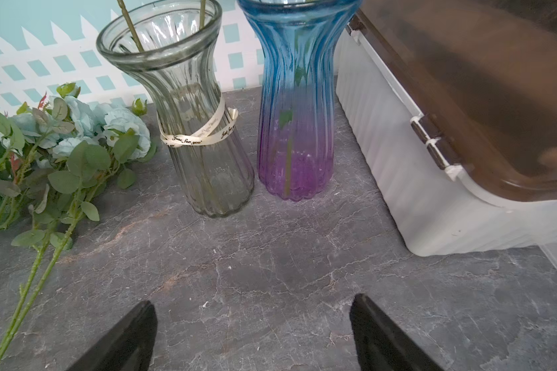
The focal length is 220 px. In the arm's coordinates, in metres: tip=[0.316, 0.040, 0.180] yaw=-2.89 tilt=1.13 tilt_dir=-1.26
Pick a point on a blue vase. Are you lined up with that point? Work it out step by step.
Blue vase: pixel (297, 26)
Going straight down, the gripper lands at: (272, 353)
Gap right in the image ≈ 0.039 m
Gap up in the image ≈ 0.163 m
Image right, in the arm's axes = (cos(yaw), sin(yaw)) = (cos(-2.89), sin(-2.89)) = (-0.969, -0.249)
Image up, in the arm's axes = (-sin(yaw), cos(yaw)) = (0.249, -0.969)
Move = gap right × image right + gap up × image up = 0.039 × (-0.969, -0.249) + 0.163 × (0.249, -0.969) = (0.003, -0.168) m
Target = tip + move = (0.316, 0.040) + (0.003, -0.168) = (0.319, -0.128) m
Length of the move = √(0.003² + (-0.168)²) = 0.168 m
Lined up (within 0.02 m)? 0.168 ≥ 0.02, so no
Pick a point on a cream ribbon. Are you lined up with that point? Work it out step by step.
Cream ribbon: pixel (199, 138)
Going straight down, the gripper lands at: (272, 353)
Gap right in the image ≈ -0.055 m
Gap up in the image ≈ 0.156 m
Image right, in the arm's axes = (cos(yaw), sin(yaw)) = (cos(-2.89), sin(-2.89)) = (-0.969, -0.249)
Image up, in the arm's axes = (-sin(yaw), cos(yaw)) = (0.249, -0.969)
Move = gap right × image right + gap up × image up = -0.055 × (-0.969, -0.249) + 0.156 × (0.249, -0.969) = (0.092, -0.137) m
Target = tip + move = (0.316, 0.040) + (0.092, -0.137) = (0.408, -0.097) m
Length of the move = √(0.092² + (-0.137)²) = 0.165 m
Lined up (within 0.02 m)? 0.165 ≥ 0.02, so no
